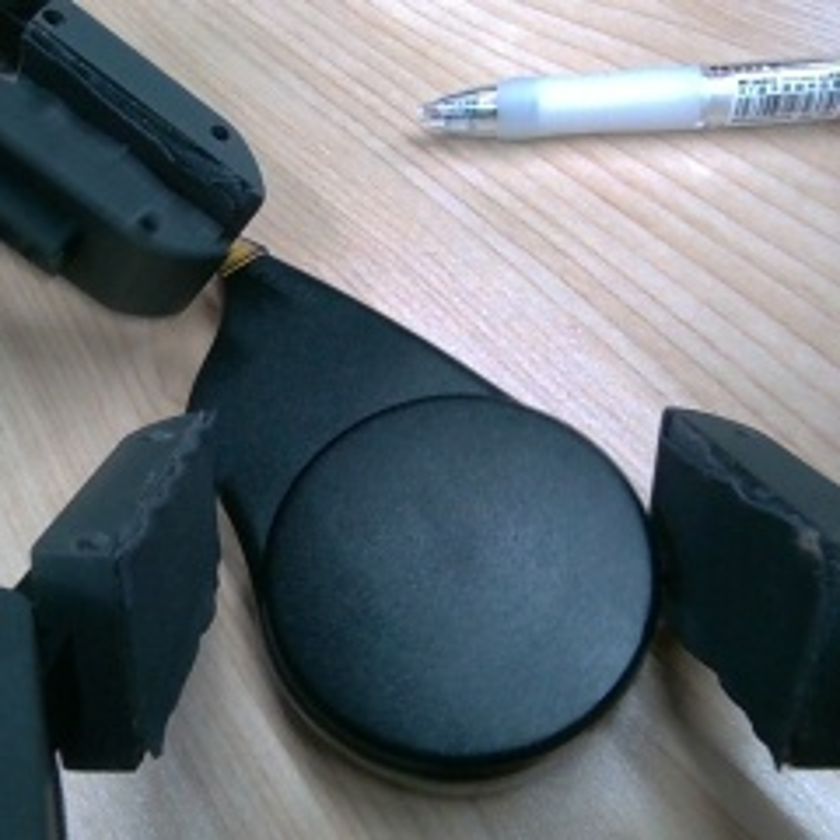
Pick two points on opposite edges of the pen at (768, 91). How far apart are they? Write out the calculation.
Actual span: about 1.1 cm
Endpoints: (767, 65), (771, 124)
Span in the image = sqrt((771 - 767)^2 + (124 - 65)^2) = 59 px
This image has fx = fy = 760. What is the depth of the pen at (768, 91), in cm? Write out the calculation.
Depth = focal length * actual span / span in the image = 760 * 1.1 / 59 = 14.2 cm
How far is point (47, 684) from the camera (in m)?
0.06
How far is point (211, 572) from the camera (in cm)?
9.0
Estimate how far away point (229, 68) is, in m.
0.18
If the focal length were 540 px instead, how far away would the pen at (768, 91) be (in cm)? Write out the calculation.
Depth = focal length * actual span / span in the image = 540 * 1.1 / 59 = 10.1 cm
